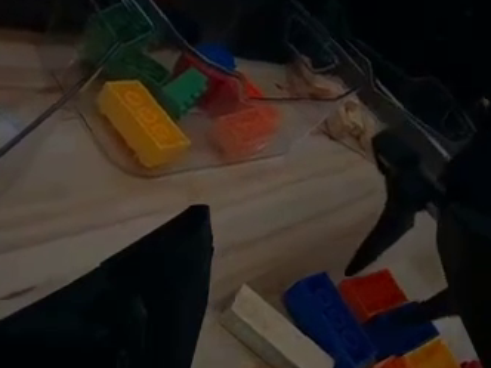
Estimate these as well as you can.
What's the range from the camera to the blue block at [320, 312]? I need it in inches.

12.9 in.

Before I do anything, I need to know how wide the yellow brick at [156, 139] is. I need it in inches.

1.4 in.

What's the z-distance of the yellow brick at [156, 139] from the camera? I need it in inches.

13.2 in.

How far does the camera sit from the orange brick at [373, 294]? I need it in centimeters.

36.8 cm.

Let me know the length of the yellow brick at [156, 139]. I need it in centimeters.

7.1 cm.

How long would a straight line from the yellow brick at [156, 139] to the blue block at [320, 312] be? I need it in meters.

0.165 m.

